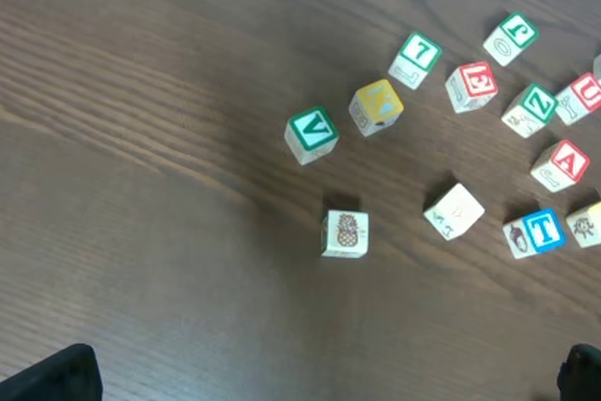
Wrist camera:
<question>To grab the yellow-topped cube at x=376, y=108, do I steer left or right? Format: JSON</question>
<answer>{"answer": "right"}</answer>
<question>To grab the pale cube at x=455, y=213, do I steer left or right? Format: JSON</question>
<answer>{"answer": "right"}</answer>
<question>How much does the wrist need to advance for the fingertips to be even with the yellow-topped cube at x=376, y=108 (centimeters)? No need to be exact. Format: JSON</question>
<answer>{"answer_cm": 31}</answer>
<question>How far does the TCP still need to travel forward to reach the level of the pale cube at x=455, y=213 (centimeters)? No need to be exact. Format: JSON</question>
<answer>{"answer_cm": 26}</answer>
